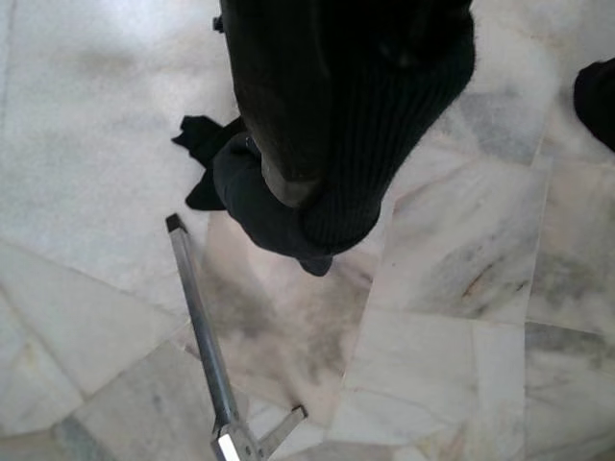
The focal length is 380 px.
d(the surface at (504, 101), the surface at (550, 287)) = 15 inches.
camera range to the marble floor near (461, 288) = 28 inches.
the surface at (186, 42) depth value = 21 inches.
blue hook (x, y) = Not found.
